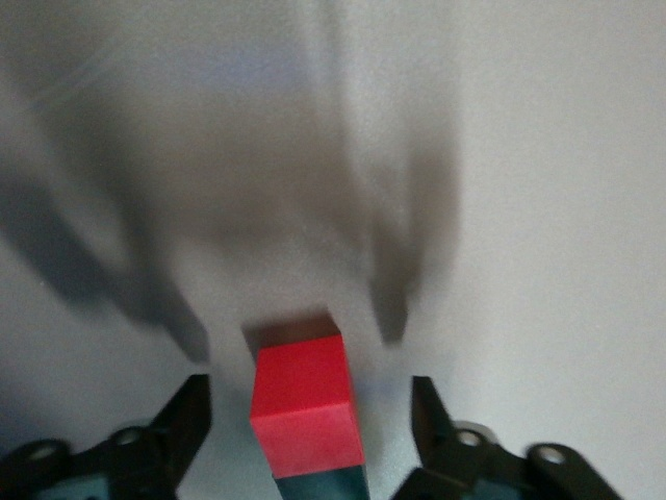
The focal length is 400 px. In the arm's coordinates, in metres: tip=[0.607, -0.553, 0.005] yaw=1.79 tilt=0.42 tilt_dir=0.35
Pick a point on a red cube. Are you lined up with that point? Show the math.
Red cube: pixel (304, 422)
Where the gripper would land: (310, 407)
Error right in the picture ≈ -0.001 m
Error up in the picture ≈ 0.022 m, ignoring height (the point only appears below the landing spot because of the viewpoint)
Picture right, in the arm's axes = (cos(yaw), sin(yaw)) = (cos(1.79), sin(1.79)) = (-0.217, 0.976)
Picture up, in the arm's axes = (-sin(yaw), cos(yaw)) = (-0.976, -0.217)
Move = error right × picture right + error up × picture up = -0.001 × (-0.217, 0.976) + 0.022 × (-0.976, -0.217) = (-0.021, -0.006) m
Target = tip + move = (0.607, -0.553) + (-0.021, -0.006) = (0.586, -0.559) m
Distance to move = √((-0.021)² + (-0.006)²) = 0.022 m
Lined up (within 0.02 m)? 0.022 ≥ 0.02, so no
